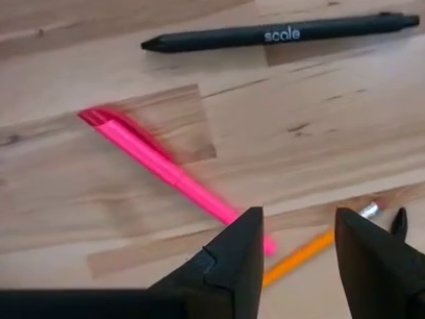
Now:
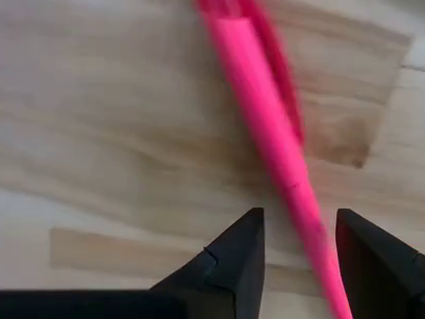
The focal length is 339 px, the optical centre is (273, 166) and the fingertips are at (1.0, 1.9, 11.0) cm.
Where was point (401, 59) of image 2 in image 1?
[199, 95]
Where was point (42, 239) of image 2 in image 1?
[83, 264]
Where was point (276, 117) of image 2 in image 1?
[149, 154]
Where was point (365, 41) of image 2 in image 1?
[175, 97]
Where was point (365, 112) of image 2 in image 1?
[198, 128]
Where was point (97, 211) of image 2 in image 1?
[100, 237]
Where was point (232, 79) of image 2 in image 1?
[122, 147]
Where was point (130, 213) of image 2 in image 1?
[116, 232]
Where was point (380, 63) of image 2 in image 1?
[189, 102]
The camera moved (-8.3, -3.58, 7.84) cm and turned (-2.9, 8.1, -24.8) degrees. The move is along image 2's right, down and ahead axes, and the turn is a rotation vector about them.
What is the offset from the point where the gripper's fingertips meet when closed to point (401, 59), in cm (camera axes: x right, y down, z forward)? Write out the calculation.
In image 1: (199, 95)
Lens distortion: small
Without the rotation = (199, 95) rotated by (2.9, -8.1, 24.8) degrees = (190, 38)
Disparity in x = 190 − 401 = -211 px
Pixels from centre = 190 − 273 = -83 px
Depth = (focal length × move right − pixels from centre × move ahead) / disparity = (339 × (-8.3) − (-83) × 7.84) / (-211) = (-2813.7 − (-650.72)) / (-211) = -2162.98 / (-211) = 10.3 cm
Right of the camera = (x − centre x) × depth / focal length = (401 − 273) × 10.3 / 339 = 3.9 cm
Down from the camera = (y − centre y) × depth / focal length = (59 − 166) × 10.3 / 339 = -3.3 cm
Offset = (right, down, depth) − fingertips = (3.9, -3.3, 10.3) − (1.0, 1.9, 11.0) = (2.9, -5.2, -0.7) cm
Between the fingers? no
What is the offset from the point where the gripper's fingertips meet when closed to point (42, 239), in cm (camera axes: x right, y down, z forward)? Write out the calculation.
In image 1: (83, 264)
Lens distortion: small
Without the rotation = (83, 264) rotated by (2.9, -8.1, 24.8) degrees = (-6, 148)
Disparity in y = 148 − 239 = -91 px
Pixels from centre = 148 − 166 = -18 px
Depth = (focal length × move down − pixels from centre × move ahead) / disparity = (339 × (-3.58) − (-18) × 7.84) / (-91) = (-1213.62 − (-141.12)) / (-91) = -1072.5 / (-91) = 11.8 cm
Right of the camera ≈ -8.2 cm
Down from the camera ≈ 2.6 cm
Offset = (right, down, depth) − fingertips = (-8.2, 2.6, 11.8) − (1.0, 1.9, 11.0) = (-9.2, 0.7, 0.8) cm
Between the fingers? no
